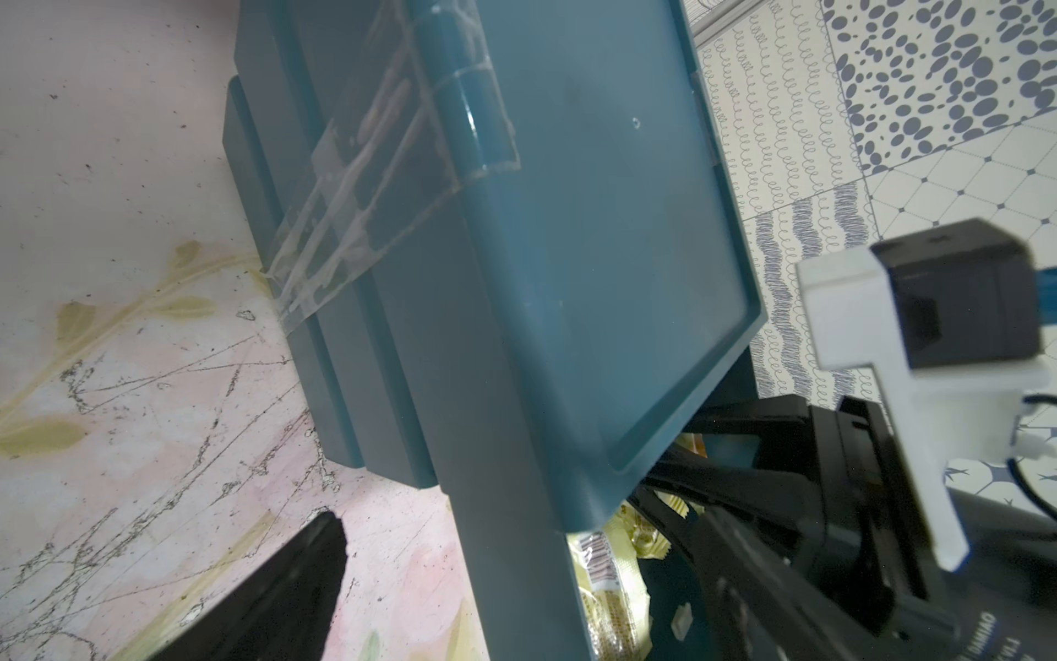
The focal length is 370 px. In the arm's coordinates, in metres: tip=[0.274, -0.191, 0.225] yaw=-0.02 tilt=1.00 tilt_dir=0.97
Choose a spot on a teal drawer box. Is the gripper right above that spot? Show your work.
Teal drawer box: pixel (571, 258)
Spot straight below the gripper: (521, 531)
Offset right in the picture: about 0.004 m
Offset up in the picture: about 0.067 m
Picture right, in the arm's axes = (cos(yaw), sin(yaw)) = (cos(-0.02), sin(-0.02)) = (1.000, -0.020)
Picture up, in the arm's axes = (-sin(yaw), cos(yaw)) = (0.020, 1.000)
Move = offset right * picture right + offset up * picture up = 0.004 * (1.000, -0.020) + 0.067 * (0.020, 1.000) = (0.005, 0.067) m
Goal = tip + move = (0.274, -0.191) + (0.005, 0.067) = (0.279, -0.124) m
Length of the move = sqrt(0.005^2 + 0.067^2) = 0.067 m
Lined up (within 0.02 m)? 0.067 >= 0.02, so no
